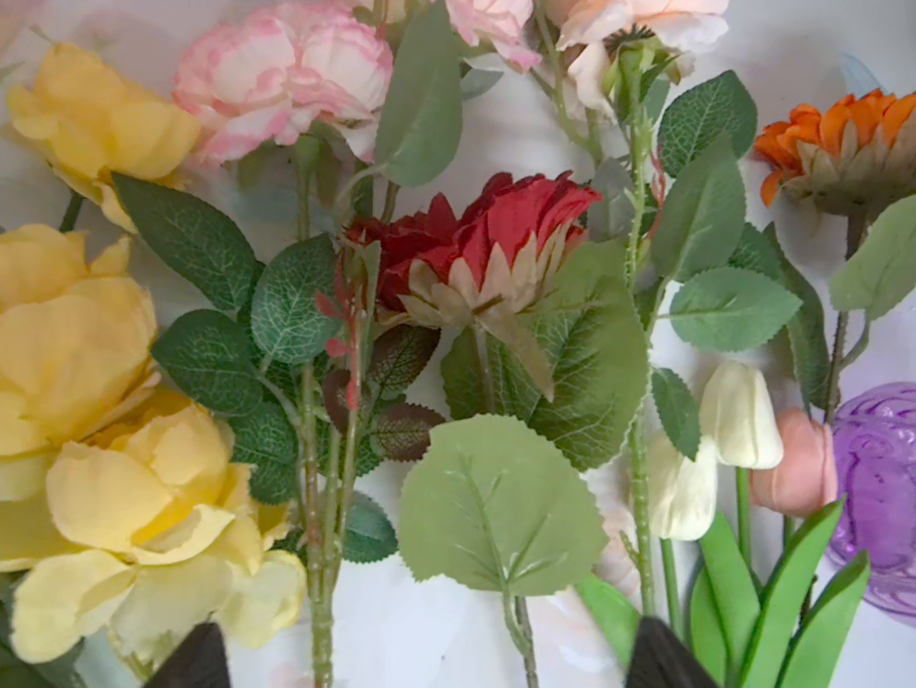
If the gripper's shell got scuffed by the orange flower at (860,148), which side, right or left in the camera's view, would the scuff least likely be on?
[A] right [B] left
B
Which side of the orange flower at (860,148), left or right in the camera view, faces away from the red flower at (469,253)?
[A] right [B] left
A
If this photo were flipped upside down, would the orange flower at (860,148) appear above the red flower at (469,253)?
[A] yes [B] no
B
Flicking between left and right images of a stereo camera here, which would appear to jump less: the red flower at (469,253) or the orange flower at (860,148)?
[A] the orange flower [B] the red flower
A
